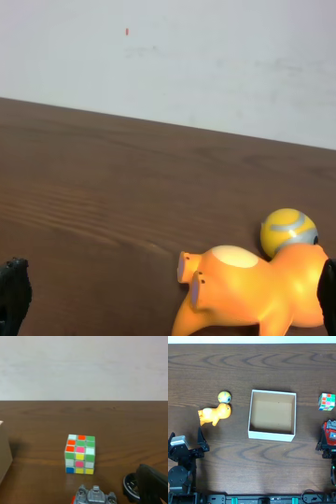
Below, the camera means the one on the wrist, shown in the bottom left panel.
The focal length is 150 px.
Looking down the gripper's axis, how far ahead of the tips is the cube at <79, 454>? Along the gripper's pointing direction, the cube at <79, 454> lies ahead of the fingertips by 14.9 cm.
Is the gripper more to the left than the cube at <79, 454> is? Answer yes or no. Yes.
